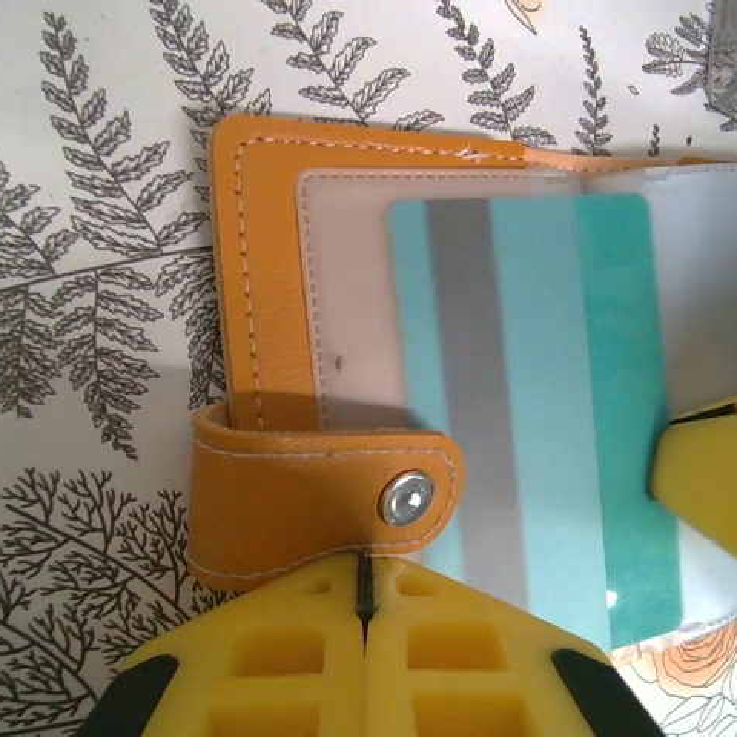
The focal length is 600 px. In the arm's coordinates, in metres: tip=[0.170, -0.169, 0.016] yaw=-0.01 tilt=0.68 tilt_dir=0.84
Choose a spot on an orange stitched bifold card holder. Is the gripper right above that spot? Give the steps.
Orange stitched bifold card holder: pixel (287, 482)
Spot straight below the gripper: (345, 577)
Offset right in the picture ≈ -0.016 m
Offset up in the picture ≈ 0.019 m
Picture right, in the arm's axes = (cos(yaw), sin(yaw)) = (cos(-0.01), sin(-0.01)) = (1.000, -0.010)
Picture up, in the arm's axes = (-sin(yaw), cos(yaw)) = (0.010, 1.000)
Move = offset right × picture right + offset up × picture up = -0.016 × (1.000, -0.010) + 0.019 × (0.010, 1.000) = (-0.016, 0.019) m
Goal = tip + move = (0.170, -0.169) + (-0.016, 0.019) = (0.154, -0.150) m
Length of the move = √((-0.016)² + 0.019²) = 0.025 m
Lined up (within 0.02 m)? 0.025 ≥ 0.02, so no
